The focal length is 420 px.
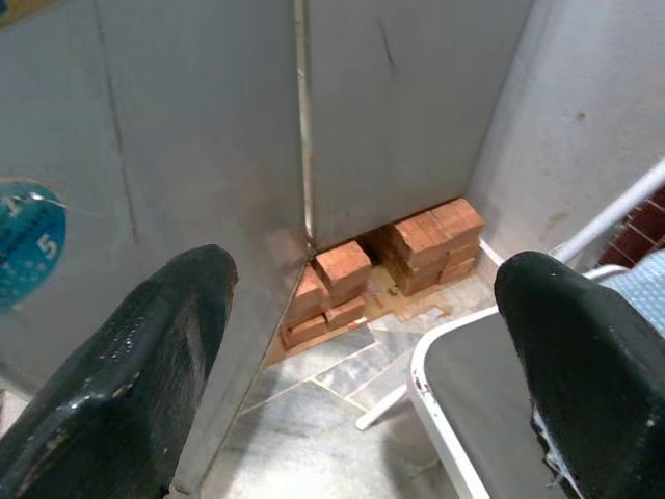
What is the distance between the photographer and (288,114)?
59.0cm

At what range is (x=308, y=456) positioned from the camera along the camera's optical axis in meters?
0.81

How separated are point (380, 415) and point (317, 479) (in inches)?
6.57

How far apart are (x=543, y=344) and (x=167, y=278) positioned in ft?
0.24

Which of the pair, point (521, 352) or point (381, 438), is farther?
point (381, 438)

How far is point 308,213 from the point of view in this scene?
2.561ft

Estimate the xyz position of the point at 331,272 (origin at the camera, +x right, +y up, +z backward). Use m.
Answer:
(-0.003, -0.056, -0.840)

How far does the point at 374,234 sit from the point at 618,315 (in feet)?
3.08

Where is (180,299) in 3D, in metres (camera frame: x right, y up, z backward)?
(-0.026, -0.009, -0.072)

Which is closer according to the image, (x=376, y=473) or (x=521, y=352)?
(x=521, y=352)

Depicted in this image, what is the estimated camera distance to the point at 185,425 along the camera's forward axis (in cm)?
7.6

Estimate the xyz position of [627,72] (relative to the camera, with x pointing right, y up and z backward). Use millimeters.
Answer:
(427, 252, -608)

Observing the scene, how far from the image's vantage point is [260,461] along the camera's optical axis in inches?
31.69

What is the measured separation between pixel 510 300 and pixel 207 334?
0.07 metres

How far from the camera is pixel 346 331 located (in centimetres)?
96.8

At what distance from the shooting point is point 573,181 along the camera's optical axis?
748mm

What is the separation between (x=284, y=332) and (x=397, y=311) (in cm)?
27.3

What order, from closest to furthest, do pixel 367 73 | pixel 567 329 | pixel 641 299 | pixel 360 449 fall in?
1. pixel 567 329
2. pixel 641 299
3. pixel 367 73
4. pixel 360 449

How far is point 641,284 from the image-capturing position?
1.304ft

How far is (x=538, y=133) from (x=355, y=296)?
48.6 cm

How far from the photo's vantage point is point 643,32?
57.3 cm

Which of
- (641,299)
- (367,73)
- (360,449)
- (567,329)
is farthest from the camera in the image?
(360,449)
